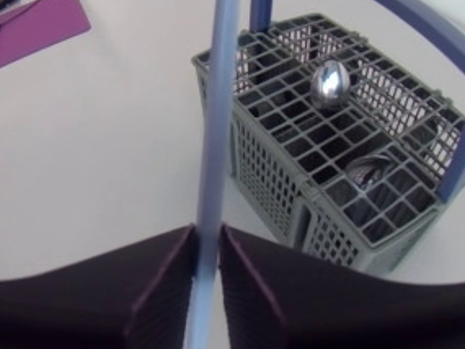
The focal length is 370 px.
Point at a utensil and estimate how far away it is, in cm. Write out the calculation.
Pixel: (330, 82)
Opposite edges: (330, 61), (330, 108)
Apparent span = 108 − 61 = 47 px
Physical span ≈ 3.3 cm
Depth = focal length × physical span / apparent span = 370 × 3.3 / 47 = 26.0 cm
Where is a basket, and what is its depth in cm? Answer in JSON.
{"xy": [354, 225], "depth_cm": 19.1}
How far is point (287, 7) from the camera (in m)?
0.605
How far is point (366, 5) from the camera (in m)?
0.601
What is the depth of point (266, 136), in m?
0.247
